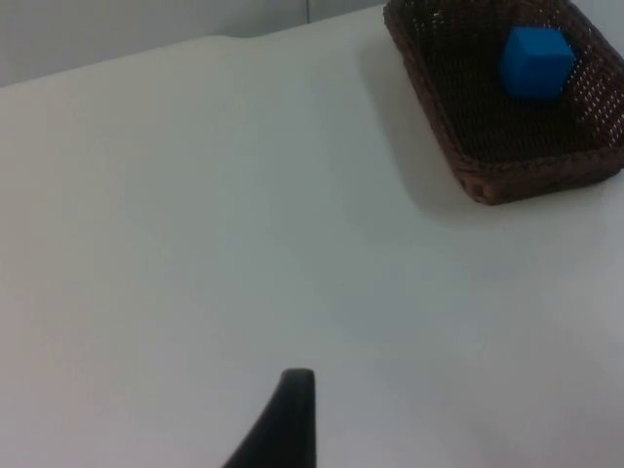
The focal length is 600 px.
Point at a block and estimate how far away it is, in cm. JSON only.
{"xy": [535, 63], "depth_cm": 57.7}
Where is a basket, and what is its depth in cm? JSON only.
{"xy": [507, 186], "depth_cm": 48.9}
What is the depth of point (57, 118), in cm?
63.5
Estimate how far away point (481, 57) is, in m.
0.666
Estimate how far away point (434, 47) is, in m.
0.672
